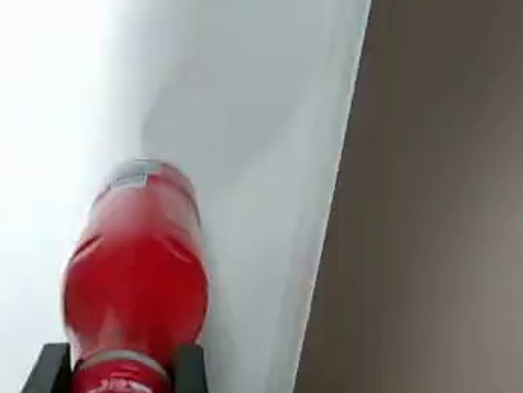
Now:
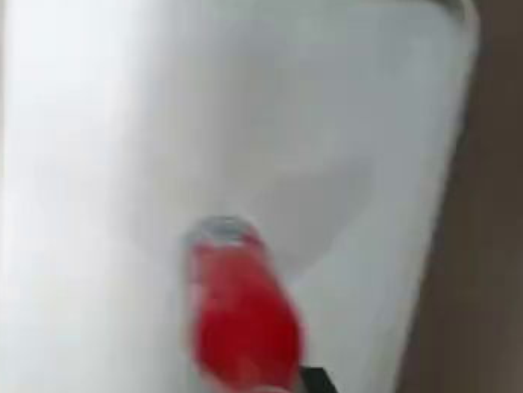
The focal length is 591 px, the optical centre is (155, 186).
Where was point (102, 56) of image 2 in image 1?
out of view
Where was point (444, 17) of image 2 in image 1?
out of view
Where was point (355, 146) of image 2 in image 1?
[269, 59]
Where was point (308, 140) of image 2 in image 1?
[221, 54]
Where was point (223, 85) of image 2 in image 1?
out of view
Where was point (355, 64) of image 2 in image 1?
out of view
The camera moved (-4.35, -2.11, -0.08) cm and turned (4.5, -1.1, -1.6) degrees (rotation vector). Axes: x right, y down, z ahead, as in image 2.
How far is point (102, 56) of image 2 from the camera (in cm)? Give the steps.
Same point in image 1: out of view, so can't triangulate
Estimated depth ~ 33.5 cm
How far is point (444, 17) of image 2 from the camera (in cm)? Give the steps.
Same point in image 1: out of view, so can't triangulate
Estimated depth ~ 32.6 cm
